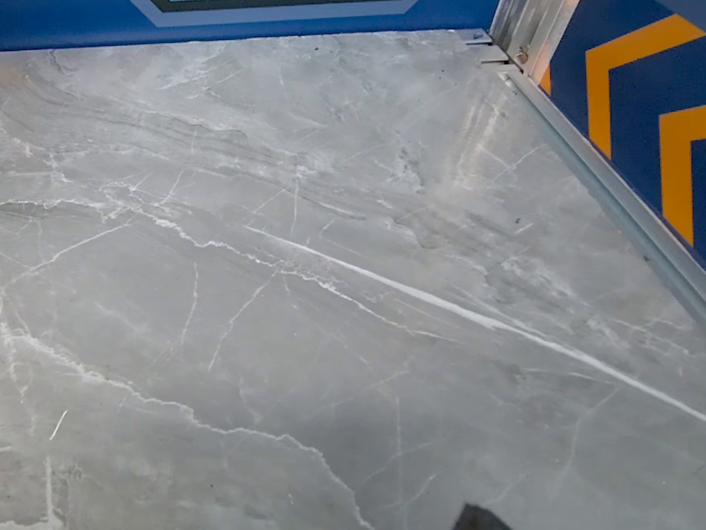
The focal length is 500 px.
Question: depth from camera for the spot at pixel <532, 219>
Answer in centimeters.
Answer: 30.1 centimeters

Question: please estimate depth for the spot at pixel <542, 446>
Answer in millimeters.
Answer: 217 millimeters

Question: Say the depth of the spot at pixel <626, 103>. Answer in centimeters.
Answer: 41.9 centimeters

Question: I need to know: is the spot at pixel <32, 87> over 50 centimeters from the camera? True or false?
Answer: False

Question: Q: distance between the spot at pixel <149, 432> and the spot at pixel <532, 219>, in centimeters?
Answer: 22.1 centimeters

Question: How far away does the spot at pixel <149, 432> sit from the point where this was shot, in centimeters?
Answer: 18.0 centimeters

